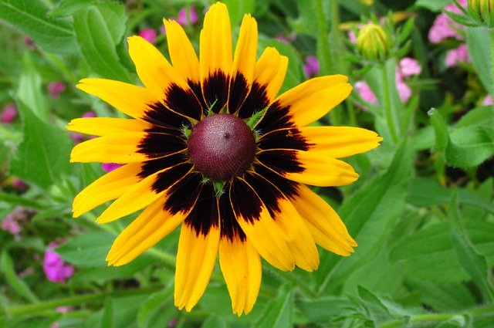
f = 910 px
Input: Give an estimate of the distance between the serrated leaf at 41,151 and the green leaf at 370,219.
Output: Best guess: 5.3 inches.
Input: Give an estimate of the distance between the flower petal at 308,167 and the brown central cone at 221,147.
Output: Best guess: 1.0 inches.
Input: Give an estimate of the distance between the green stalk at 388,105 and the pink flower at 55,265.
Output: Best guess: 7.1 inches.
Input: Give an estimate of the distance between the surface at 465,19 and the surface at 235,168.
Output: Best guess: 3.2 inches.
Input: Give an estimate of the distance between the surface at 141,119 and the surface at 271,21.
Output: Best guess: 9.6 inches.
